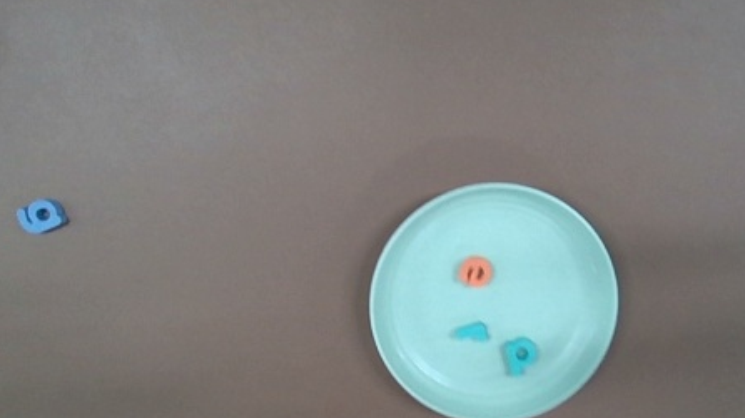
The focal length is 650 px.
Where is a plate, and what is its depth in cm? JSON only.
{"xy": [493, 298], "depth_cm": 53.8}
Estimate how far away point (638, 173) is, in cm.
51.6
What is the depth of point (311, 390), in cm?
56.6
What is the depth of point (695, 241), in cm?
53.0
